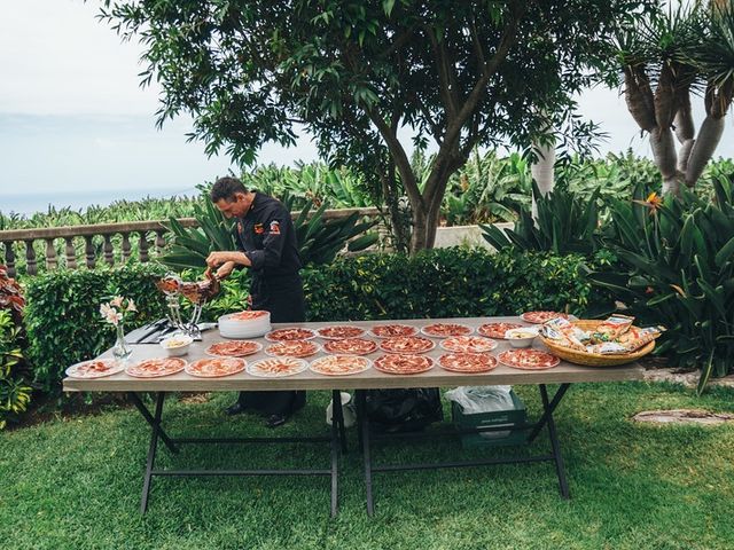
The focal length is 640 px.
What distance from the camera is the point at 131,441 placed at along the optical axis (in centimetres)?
487

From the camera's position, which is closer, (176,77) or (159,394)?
(159,394)

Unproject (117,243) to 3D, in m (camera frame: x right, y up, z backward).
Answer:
(-4.56, 0.58, -11.62)

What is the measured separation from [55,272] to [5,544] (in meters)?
2.60

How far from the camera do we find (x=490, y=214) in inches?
457

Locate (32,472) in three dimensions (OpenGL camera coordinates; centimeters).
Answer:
(-233, -138, -443)

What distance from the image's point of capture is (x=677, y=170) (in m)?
9.48

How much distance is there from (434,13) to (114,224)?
5110 mm

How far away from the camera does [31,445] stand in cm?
491

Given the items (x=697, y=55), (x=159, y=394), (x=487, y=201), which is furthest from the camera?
(x=487, y=201)

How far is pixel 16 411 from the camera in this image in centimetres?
526

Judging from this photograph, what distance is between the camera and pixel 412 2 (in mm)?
4531

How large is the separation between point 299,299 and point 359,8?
216 cm

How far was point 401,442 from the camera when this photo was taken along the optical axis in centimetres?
468

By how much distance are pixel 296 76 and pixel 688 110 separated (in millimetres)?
7653

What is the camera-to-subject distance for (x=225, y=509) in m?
3.83

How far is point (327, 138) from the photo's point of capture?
7.33 meters

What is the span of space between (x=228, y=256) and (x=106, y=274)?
1.78m

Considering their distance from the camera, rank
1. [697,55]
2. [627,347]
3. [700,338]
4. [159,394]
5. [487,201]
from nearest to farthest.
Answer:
[627,347] < [159,394] < [700,338] < [697,55] < [487,201]

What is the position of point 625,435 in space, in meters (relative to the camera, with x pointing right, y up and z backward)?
(1.90, -1.19, -4.68)

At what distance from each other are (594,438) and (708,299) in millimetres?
1777

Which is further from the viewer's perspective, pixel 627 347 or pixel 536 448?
pixel 536 448

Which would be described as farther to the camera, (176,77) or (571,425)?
(176,77)
